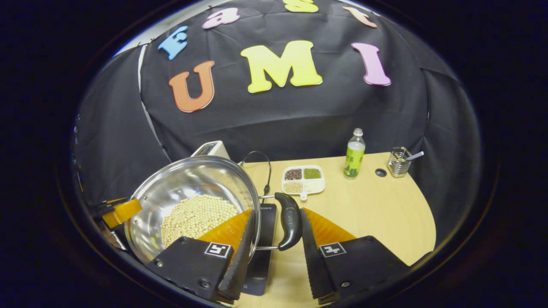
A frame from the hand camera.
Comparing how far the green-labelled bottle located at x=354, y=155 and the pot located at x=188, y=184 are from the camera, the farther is the green-labelled bottle.
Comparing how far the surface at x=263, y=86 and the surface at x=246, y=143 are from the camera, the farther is the surface at x=246, y=143.
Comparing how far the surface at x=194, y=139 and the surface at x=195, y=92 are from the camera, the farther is the surface at x=194, y=139.
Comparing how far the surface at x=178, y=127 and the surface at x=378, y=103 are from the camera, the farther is the surface at x=178, y=127.
